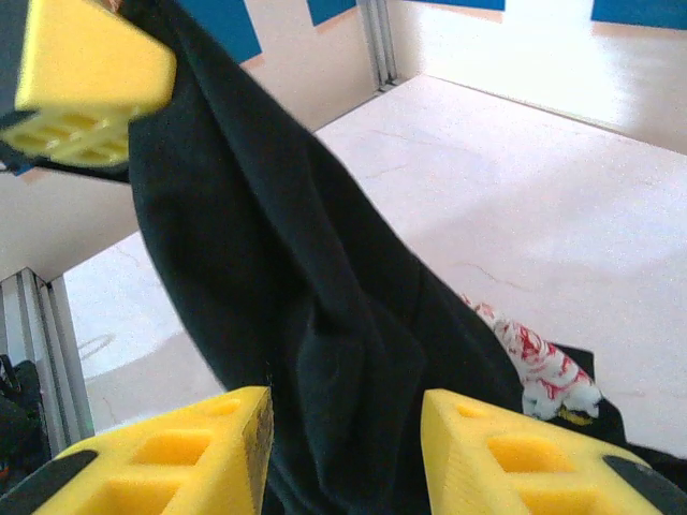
(1) I'd like the distance from the camera to the hanging black cloth located at 322,322. Measure in millimeters.
Solution: around 120mm
(2) Distance from camera to point 536,221: does it exceed 1000mm? Yes or no?
Solution: no
(3) What's the length of the vector from the hanging black cloth located at 322,322 to point 647,405 in millimeters?
Solution: around 325mm
(4) How far away does point 647,405 sit from the point where this was shot in millimeters?
Solution: around 318mm
(5) Order point 455,332 and point 676,263 by distance to the camera: which is closest?
Solution: point 455,332
(6) Please report the distance between the lens and point 96,309. Measure in millimeters.
Solution: around 543mm
(7) Compute the depth of point 544,238 in camera coordinates. Measure in millimeters.
Solution: around 453mm
(8) Along the viewing direction, how far away is point 151,494 in millimeters?
Solution: around 59mm
